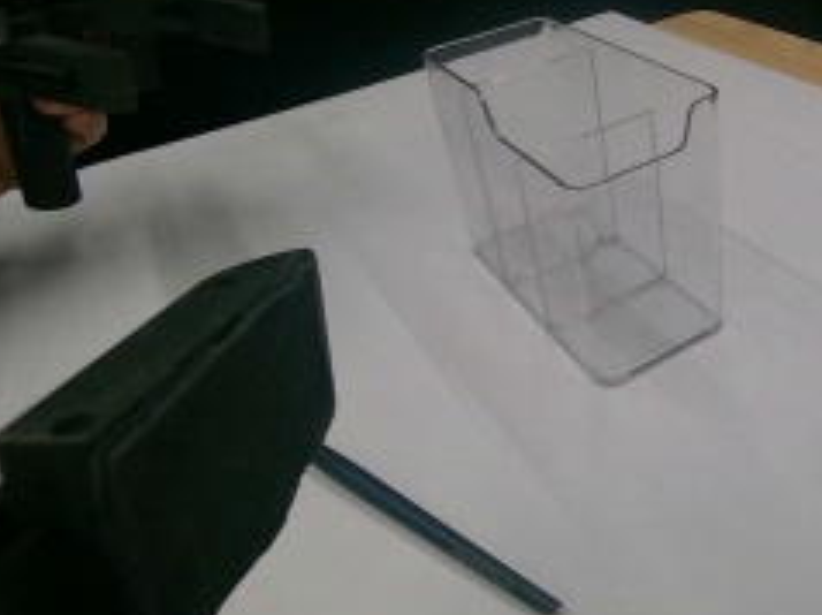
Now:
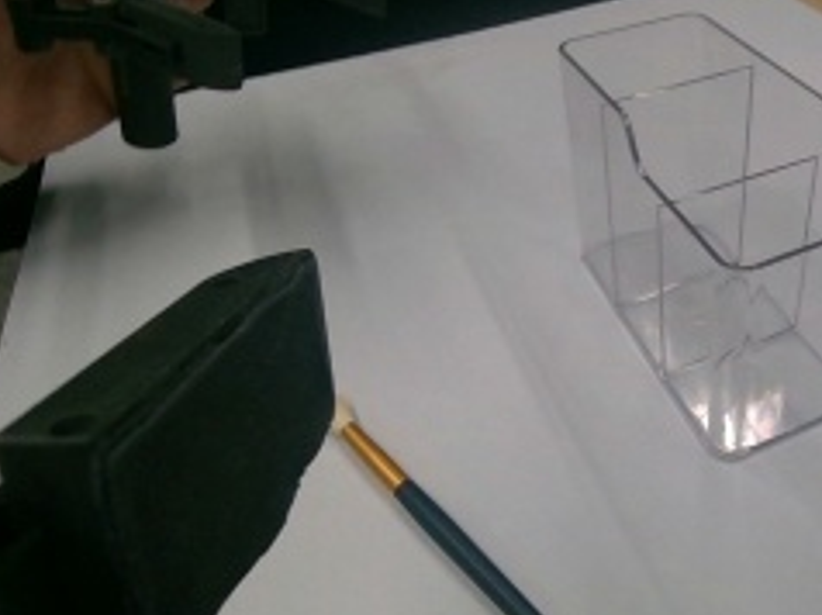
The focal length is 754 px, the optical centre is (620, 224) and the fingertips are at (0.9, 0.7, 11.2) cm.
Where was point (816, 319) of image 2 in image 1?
[683, 267]
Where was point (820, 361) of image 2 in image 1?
[689, 298]
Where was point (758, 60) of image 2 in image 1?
[595, 42]
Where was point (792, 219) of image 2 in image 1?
[630, 156]
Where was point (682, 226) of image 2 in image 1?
[535, 169]
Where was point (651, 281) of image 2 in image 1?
[530, 257]
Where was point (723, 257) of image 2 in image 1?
[567, 183]
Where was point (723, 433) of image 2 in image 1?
[605, 364]
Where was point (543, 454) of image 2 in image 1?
[447, 410]
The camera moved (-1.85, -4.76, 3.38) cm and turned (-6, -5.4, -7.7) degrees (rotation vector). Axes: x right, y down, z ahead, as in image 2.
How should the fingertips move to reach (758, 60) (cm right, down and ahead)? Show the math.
Match in image 1: (595, 42)
Lens distortion: small
With the camera's turn undone = (595, 42) rotated by (6, 5.4, 7.7) degrees = (697, -41)
Disparity in y = -41 − 60 = -101 px
Pixels from centre = -41 − 224 = -265 px
Depth = (focal length × move down − pixels from centre × move ahead) / disparity = (754 × (-4.76) − (-265) × 3.38) / (-101) = (-3589.04 − (-895.7)) / (-101) = -2693.34 / (-101) = 26.7 cm
Right of the camera = (x − centre x) × depth / focal length = (758 − 620) × 26.7 / 754 = 4.9 cm
Down from the camera = (y − centre y) × depth / focal length = (60 − 224) × 26.7 / 754 = -5.8 cm
From the fingertips = (right, down, depth) − fingertips = (4.9, -5.8, 26.7) − (0.9, 0.7, 11.2) = (4.0, -6.5, 15.5) cm
Is that point where the fingertips would close? no
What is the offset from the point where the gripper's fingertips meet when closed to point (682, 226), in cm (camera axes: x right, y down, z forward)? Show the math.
Match in image 1: (535, 169)
Lens distortion: small
With the camera's turn undone = (535, 169) rotated by (6, 5.4, 7.7) degrees = (619, 83)
Disparity in y = 83 − 226 = -143 px
Pixels from centre = 83 − 224 = -141 px
Depth = (focal length × move down − pixels from centre × move ahead) / disparity = (754 × (-4.76) − (-141) × 3.38) / (-143) = (-3589.04 − (-476.58)) / (-143) = -3112.46 / (-143) = 21.8 cm
Right of the camera = (x − centre x) × depth / focal length = (682 − 620) × 21.8 / 754 = 1.8 cm
Down from the camera = (y − centre y) × depth / focal length = (226 − 224) × 21.8 / 754 = 0.1 cm
From the fingertips = (right, down, depth) − fingertips = (1.8, 0.1, 21.8) − (0.9, 0.7, 11.2) = (0.9, -0.6, 10.6) cm
Is that point where the fingertips would close? no
